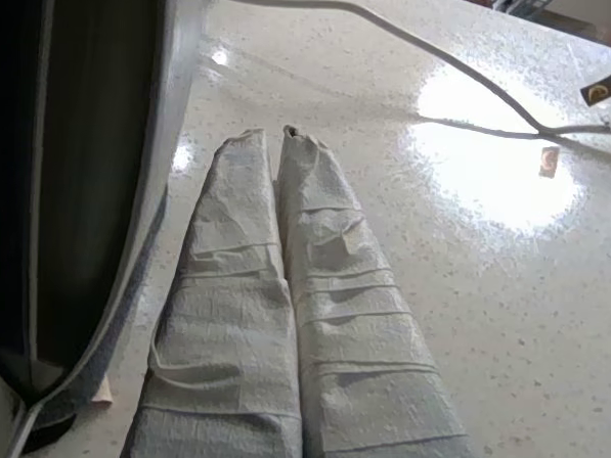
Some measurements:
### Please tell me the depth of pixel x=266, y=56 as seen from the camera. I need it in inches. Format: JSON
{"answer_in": 19.5}

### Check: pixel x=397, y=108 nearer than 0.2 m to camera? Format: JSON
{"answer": false}

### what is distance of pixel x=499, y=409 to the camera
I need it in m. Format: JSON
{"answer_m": 0.334}

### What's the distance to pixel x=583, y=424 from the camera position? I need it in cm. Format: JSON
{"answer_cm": 34.6}

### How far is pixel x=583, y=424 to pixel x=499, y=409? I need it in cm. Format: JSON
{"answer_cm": 4.5}

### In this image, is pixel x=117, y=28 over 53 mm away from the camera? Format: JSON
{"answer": true}

